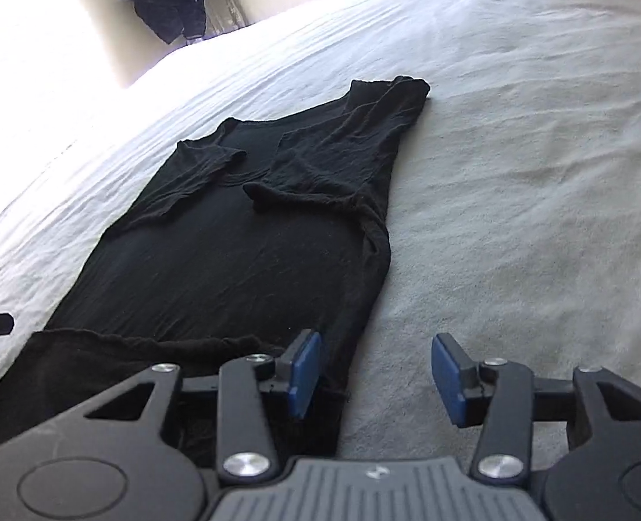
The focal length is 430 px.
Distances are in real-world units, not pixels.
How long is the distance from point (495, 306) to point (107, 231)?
0.425 meters

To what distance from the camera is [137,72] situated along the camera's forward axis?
221.5cm

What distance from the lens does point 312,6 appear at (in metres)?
1.189

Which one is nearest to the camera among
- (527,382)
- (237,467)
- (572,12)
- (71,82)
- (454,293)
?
(237,467)

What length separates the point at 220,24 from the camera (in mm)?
2393

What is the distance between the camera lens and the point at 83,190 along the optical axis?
0.694m

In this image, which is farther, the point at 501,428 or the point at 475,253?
the point at 475,253

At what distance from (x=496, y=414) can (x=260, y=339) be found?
0.557ft

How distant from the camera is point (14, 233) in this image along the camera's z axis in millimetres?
772

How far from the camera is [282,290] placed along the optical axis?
0.255 m

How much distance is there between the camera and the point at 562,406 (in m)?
0.082

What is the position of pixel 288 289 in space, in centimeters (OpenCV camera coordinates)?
(-1.9, 1.7, 25.4)

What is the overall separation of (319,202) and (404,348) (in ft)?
0.466

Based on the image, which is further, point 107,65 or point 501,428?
point 107,65

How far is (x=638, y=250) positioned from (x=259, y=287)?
21.6 centimetres

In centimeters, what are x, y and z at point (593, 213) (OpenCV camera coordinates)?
(14.4, -2.4, 19.7)

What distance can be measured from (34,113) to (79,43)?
1.612 ft

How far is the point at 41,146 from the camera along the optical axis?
176.6 centimetres

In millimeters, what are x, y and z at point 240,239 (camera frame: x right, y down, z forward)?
(-61, -15, 324)

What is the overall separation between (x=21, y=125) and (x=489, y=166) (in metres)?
2.173

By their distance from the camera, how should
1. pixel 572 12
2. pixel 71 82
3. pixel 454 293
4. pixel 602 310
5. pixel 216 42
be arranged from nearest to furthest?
pixel 602 310 → pixel 454 293 → pixel 572 12 → pixel 216 42 → pixel 71 82

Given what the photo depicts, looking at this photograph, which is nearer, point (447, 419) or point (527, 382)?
point (527, 382)

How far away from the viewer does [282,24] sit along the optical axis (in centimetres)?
113.3
